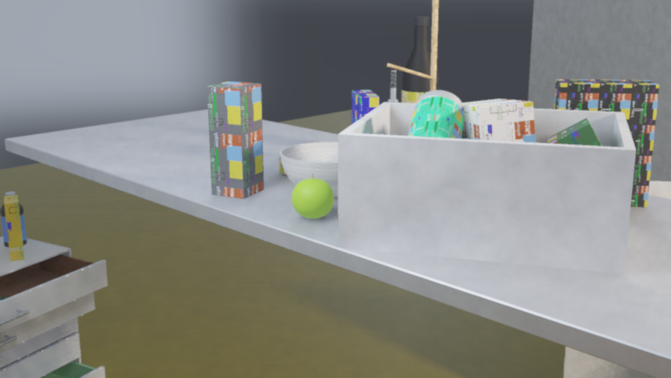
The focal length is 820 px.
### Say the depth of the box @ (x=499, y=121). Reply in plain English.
About 3.8 ft.

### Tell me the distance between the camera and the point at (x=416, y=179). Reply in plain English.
3.8 ft or so.

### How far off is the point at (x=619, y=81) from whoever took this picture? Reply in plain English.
Approximately 4.6 ft.

